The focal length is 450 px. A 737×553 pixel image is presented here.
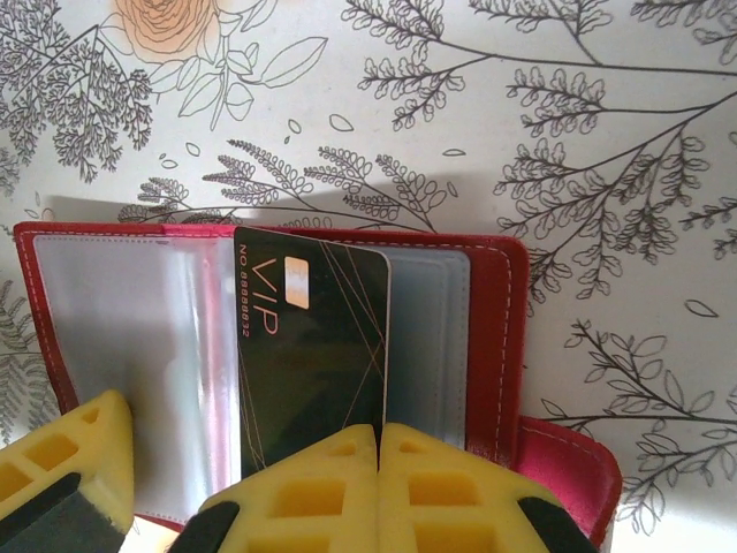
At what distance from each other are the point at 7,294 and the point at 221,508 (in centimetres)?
16.9

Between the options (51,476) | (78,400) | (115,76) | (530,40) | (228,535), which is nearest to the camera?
(228,535)

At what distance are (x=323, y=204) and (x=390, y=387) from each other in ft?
0.160

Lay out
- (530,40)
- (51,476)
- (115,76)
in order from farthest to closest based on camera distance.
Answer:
1. (115,76)
2. (51,476)
3. (530,40)

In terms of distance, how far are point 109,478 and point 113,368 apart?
0.039 meters

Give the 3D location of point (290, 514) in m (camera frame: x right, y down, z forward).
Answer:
(-0.013, 0.039, 0.072)

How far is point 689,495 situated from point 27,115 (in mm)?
221

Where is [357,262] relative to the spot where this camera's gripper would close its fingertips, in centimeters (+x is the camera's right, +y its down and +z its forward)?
(-0.4, -3.9, 0.1)

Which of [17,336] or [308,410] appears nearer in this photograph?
[308,410]

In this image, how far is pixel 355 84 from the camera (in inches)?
4.22

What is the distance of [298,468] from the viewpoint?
73 mm

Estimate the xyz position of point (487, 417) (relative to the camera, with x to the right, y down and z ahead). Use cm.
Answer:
(2.7, 3.3, 10.4)

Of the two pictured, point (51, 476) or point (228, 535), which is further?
point (51, 476)

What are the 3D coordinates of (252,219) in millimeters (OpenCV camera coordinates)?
(-33, -16, 124)

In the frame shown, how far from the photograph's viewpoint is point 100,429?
0.130m

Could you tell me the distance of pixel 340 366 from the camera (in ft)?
0.336

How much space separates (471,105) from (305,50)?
4.5cm

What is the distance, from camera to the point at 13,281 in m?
0.173

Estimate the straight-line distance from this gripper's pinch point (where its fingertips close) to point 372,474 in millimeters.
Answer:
23

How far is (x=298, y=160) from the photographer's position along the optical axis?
11.6cm

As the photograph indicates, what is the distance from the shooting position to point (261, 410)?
116 millimetres

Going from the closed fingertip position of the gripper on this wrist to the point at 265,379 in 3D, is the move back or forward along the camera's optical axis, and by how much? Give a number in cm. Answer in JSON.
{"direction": "forward", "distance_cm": 2.0}

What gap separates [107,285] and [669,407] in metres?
0.156

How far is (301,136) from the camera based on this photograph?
0.115 metres

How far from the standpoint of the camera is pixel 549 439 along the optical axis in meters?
0.100

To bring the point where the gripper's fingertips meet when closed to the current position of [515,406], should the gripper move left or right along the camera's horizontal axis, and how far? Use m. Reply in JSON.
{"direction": "right", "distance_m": 0.031}
